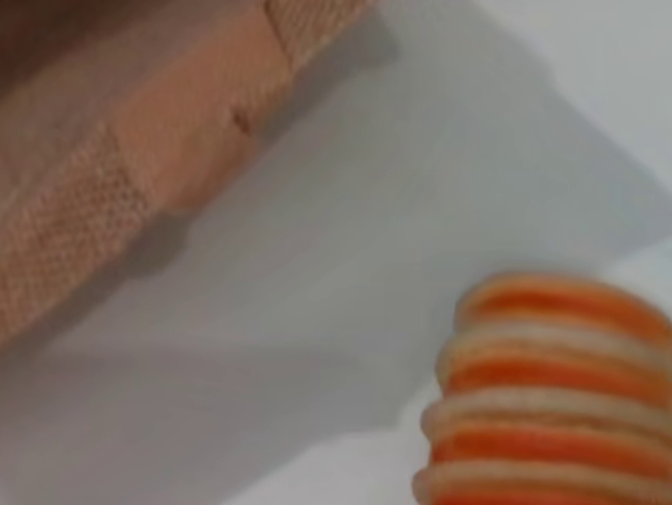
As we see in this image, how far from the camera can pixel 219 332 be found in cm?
23.8

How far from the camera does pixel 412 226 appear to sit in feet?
0.821

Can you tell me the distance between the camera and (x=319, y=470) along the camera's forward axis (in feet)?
0.707

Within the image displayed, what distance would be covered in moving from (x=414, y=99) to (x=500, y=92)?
26 mm

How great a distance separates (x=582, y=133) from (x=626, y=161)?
1.5cm

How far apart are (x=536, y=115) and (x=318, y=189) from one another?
67 mm

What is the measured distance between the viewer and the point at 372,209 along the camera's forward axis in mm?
255

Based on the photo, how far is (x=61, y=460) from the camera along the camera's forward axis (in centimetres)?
22.4

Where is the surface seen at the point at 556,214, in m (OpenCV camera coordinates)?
(0.059, -0.010, 0.249)

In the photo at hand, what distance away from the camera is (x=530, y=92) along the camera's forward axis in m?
0.274

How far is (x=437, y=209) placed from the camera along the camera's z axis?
0.253 metres

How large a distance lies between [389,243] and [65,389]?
0.291 ft

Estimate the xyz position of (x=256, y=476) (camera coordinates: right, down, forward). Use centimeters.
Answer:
(-1.8, 5.1, 21.7)

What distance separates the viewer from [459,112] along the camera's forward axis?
0.892 feet

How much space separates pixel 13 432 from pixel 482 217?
12.9 centimetres

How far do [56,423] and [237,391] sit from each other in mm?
43

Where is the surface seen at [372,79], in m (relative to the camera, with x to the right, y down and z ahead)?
(0.011, -0.052, 0.282)

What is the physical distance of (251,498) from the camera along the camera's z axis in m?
0.214
